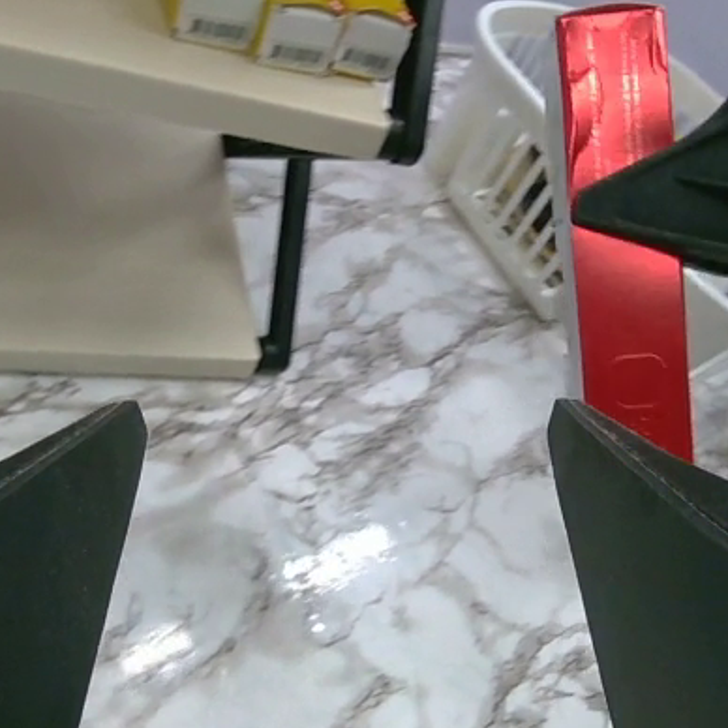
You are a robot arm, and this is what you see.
Q: Is the askew box at <612, 89> less than 3 inches away from the gripper tips or not? Return a boolean.
A: False
